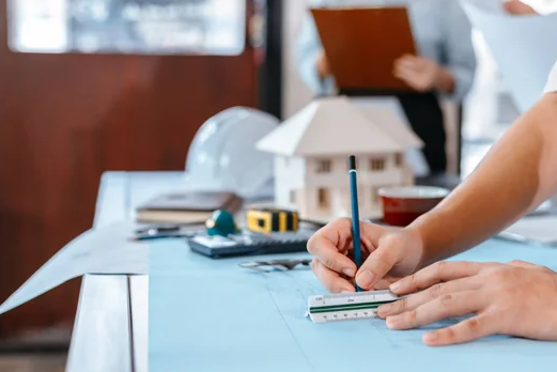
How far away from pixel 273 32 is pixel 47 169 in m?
1.05

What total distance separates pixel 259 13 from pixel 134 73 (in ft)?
1.84

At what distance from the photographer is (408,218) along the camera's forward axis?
1223 mm

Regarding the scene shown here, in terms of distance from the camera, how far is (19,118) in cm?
307

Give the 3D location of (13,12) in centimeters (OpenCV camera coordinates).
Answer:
(-103, -67, 305)

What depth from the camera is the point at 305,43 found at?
274 centimetres

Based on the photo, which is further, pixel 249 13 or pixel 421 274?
pixel 249 13

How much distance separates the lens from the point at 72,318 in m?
3.19

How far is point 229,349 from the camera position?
28.0 inches

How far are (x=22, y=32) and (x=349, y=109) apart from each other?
201 cm

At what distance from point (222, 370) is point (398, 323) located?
0.20m

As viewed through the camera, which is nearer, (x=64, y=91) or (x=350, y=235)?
(x=350, y=235)

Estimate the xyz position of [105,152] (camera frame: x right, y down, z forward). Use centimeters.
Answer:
(-69, -14, 316)

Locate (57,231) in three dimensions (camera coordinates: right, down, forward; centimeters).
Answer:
(-89, 18, 315)

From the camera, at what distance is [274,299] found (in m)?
0.89

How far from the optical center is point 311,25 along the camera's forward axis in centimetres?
268

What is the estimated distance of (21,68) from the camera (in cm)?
304

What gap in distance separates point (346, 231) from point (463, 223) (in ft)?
0.54

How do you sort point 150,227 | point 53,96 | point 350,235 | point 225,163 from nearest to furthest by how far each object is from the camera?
1. point 350,235
2. point 150,227
3. point 225,163
4. point 53,96

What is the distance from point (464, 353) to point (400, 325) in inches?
3.2

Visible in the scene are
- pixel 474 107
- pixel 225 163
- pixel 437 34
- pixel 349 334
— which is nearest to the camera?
pixel 349 334

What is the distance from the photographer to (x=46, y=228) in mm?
3141

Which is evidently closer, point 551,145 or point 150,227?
point 551,145
